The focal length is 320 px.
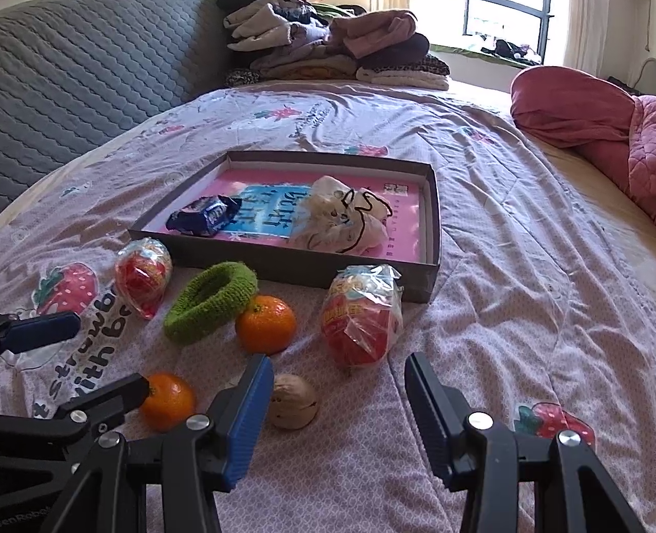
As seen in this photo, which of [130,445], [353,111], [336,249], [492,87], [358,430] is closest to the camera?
[130,445]

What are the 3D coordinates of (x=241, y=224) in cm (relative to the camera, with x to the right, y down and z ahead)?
(-9.4, -4.6, 33.3)

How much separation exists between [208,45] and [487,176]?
132.8cm

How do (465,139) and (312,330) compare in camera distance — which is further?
(465,139)

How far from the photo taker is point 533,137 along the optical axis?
26.25 inches

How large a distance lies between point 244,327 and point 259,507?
0.371 feet

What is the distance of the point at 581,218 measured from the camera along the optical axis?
0.349 metres

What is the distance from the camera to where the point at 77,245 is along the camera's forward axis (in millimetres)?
331

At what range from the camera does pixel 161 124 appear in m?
0.708

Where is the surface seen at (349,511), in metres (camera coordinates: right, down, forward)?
(0.010, 0.130, 0.130)

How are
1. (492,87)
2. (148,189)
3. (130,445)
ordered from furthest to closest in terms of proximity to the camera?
1. (492,87)
2. (148,189)
3. (130,445)

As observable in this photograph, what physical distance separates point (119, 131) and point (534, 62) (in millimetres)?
3166

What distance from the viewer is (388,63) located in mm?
1079

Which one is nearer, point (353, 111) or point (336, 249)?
point (336, 249)

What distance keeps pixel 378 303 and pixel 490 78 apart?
9.869ft

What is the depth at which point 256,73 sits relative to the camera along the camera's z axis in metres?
1.235

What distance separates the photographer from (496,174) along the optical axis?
440 mm

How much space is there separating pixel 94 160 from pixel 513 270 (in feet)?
2.754

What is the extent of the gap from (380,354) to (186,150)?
555 millimetres

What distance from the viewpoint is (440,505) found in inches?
4.91

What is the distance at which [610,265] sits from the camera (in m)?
0.250

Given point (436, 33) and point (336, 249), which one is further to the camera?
point (436, 33)

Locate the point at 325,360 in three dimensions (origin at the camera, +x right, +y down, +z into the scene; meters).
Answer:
(-0.002, 0.063, 0.205)
